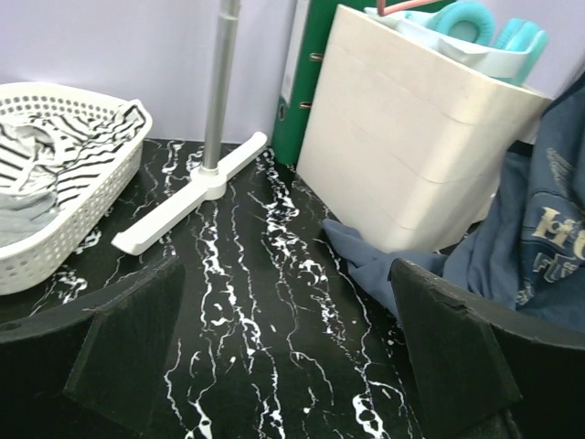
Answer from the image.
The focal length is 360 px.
Input: how much further forward from the gripper tips to the white basket at (33, 258)
Report lengths in centimetres.
Output: Approximately 11.7cm
Input: how much further forward from the gripper tips to the grey cloth at (27, 214)
Report lengths in centimetres.
Output: Approximately 19.4cm
Input: State the lateral offset of the grey cloth at (27, 214) with respect to the gripper tips. Report lengths in centimetres.
Output: Left 31.4cm
Input: Should the end effector go left or right so it's aligned with the white basket at (33, 258)?
Output: Left
